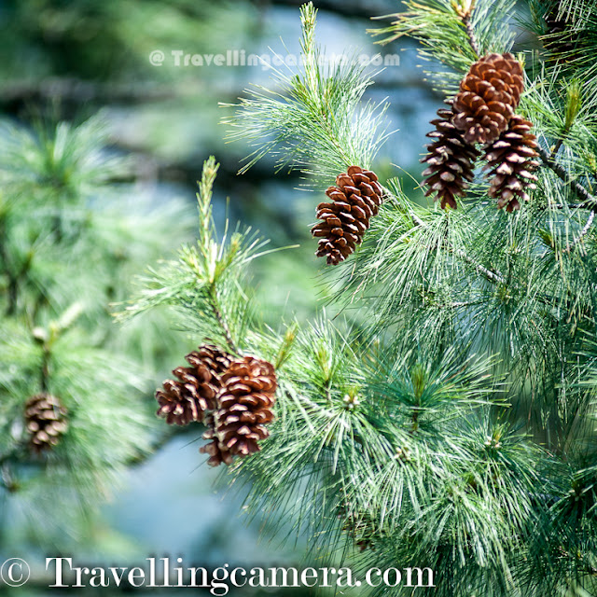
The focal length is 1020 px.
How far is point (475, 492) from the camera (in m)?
0.915
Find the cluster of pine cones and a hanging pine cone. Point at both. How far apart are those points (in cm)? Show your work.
Cluster of pine cones: pixel (487, 131), depth ≈ 82.3 cm
Hanging pine cone: pixel (241, 410), depth ≈ 86.1 cm
Offset across the image ≈ 30.6 cm
Depth offset = 86.1 - 82.3 = 3.8 cm
Total distance = sqrt(offset across the image^2 + depth offset^2) = sqrt(30.6^2 + 3.8^2) = 30.8 cm
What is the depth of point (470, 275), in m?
0.951
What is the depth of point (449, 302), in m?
0.968
